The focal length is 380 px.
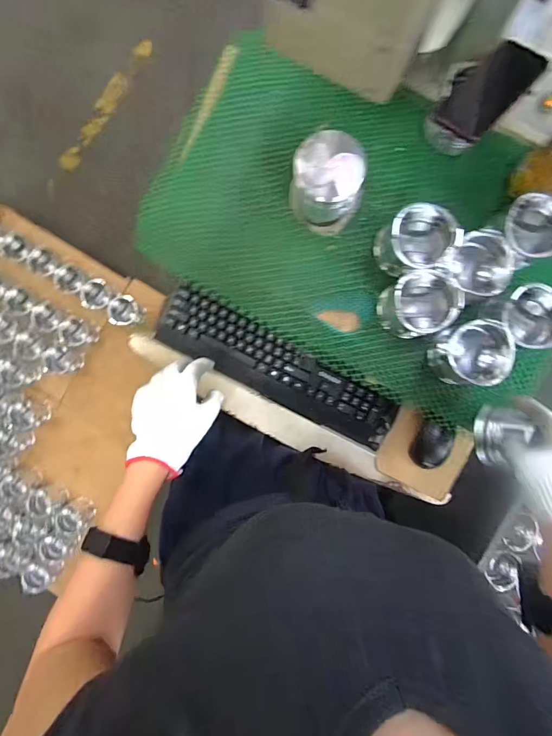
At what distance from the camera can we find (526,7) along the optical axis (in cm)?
63.6

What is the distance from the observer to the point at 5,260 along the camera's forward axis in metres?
1.226

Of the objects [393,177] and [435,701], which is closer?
[435,701]

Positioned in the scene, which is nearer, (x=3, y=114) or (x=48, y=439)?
(x=48, y=439)

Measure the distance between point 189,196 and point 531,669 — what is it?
2.259 feet

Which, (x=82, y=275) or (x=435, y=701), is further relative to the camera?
(x=82, y=275)

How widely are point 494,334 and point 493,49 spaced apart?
0.396m

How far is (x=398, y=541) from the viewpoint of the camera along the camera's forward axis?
0.273m

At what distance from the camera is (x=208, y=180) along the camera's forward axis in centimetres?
62.8

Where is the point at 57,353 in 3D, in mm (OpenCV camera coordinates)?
(-710, -47, 1249)

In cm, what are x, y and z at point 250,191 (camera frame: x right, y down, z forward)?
(-4.1, -28.7, 62.5)

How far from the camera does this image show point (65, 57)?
5.170ft

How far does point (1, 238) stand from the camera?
1255 mm

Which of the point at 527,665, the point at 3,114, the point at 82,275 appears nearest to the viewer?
the point at 527,665

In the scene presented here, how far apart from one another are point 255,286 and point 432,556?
1.678 ft

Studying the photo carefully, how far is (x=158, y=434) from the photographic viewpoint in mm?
447

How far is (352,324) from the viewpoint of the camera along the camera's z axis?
61.3 cm

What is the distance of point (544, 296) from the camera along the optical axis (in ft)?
1.811

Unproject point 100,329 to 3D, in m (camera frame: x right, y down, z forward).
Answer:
(-0.586, -0.130, 1.283)

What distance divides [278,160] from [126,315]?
2.680 ft

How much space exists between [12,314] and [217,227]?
96.9 centimetres

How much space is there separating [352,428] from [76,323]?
98.0 cm

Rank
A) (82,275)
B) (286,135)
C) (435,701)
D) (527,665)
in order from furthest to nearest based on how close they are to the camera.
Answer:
(82,275) → (286,135) → (527,665) → (435,701)
